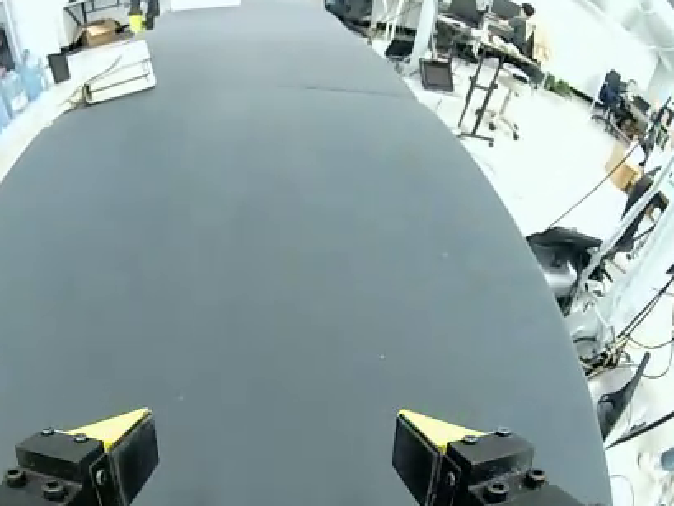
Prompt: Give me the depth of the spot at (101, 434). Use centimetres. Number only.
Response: 7.2

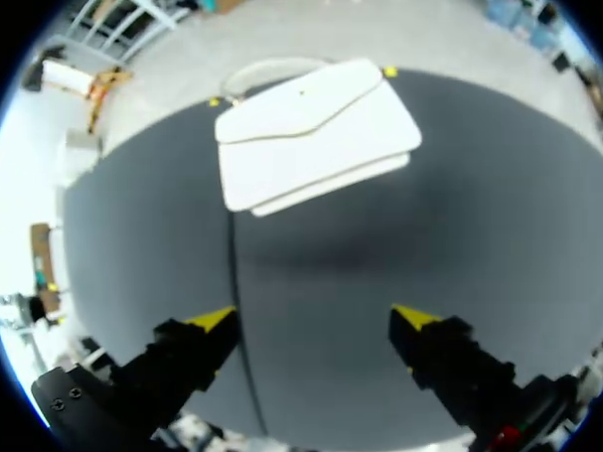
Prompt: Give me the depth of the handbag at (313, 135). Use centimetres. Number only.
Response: 18.1

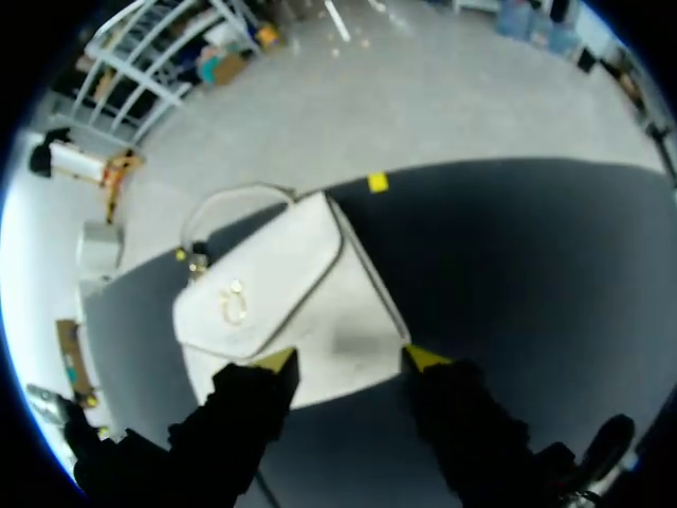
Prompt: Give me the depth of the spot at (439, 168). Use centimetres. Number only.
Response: 17.8

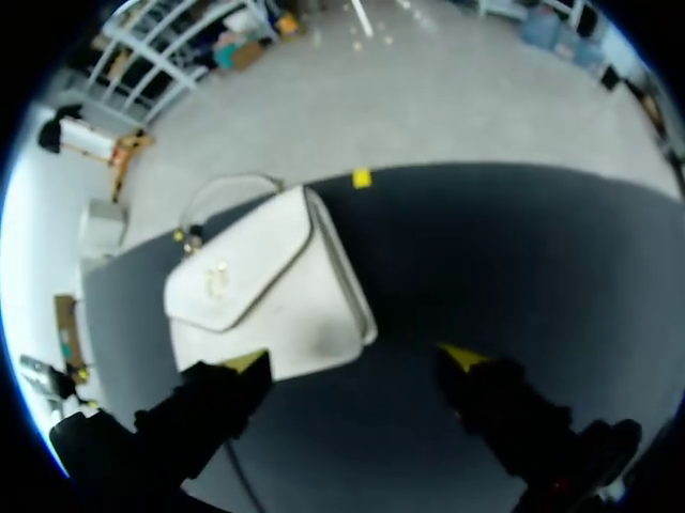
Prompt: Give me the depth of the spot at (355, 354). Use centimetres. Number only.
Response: 12.8

